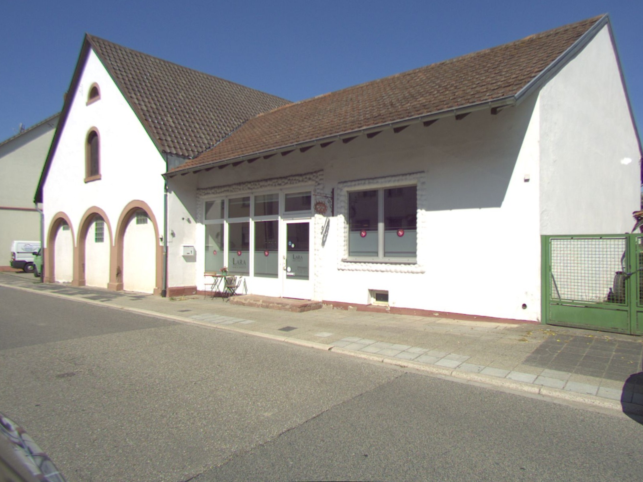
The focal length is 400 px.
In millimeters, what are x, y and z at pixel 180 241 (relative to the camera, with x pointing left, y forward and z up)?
(4623, 13401, -21)

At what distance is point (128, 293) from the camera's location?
48.8 ft

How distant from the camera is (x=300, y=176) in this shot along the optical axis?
1078cm

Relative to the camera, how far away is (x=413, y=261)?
8.82m

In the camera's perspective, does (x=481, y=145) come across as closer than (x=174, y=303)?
Yes

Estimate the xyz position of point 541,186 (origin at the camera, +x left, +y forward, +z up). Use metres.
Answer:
(-4.00, 7.13, 0.96)

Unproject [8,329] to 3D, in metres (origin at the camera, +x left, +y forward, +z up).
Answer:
(6.04, 8.00, -1.66)

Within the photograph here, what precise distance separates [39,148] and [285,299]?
99.5ft

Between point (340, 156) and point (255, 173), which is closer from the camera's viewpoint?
point (340, 156)

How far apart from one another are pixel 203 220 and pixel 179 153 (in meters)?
2.31

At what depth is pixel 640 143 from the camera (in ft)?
38.9

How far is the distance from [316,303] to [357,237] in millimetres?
1921

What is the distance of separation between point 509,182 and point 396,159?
2.52 m

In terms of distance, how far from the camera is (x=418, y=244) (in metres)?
8.59

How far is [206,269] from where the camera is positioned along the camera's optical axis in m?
13.6

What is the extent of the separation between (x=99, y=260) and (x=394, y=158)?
44.3 ft

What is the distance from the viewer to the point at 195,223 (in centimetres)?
1374

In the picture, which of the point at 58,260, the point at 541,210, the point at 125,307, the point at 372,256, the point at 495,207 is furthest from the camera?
the point at 58,260

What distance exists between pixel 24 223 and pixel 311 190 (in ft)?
98.2

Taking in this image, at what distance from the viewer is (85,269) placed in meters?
17.6

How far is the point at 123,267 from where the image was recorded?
15.5 meters

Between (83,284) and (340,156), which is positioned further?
(83,284)

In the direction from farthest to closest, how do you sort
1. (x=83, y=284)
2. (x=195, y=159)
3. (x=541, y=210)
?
(x=83, y=284), (x=195, y=159), (x=541, y=210)
